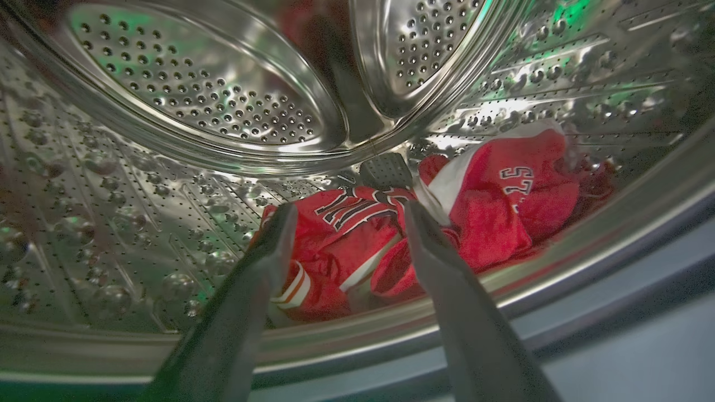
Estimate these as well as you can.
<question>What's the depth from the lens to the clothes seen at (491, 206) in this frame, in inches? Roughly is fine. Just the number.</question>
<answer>8</answer>
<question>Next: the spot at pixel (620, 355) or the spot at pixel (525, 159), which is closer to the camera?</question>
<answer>spot at pixel (620, 355)</answer>
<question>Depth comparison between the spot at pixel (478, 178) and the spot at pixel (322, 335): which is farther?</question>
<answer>spot at pixel (478, 178)</answer>
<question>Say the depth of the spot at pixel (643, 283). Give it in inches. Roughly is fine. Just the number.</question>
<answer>5</answer>
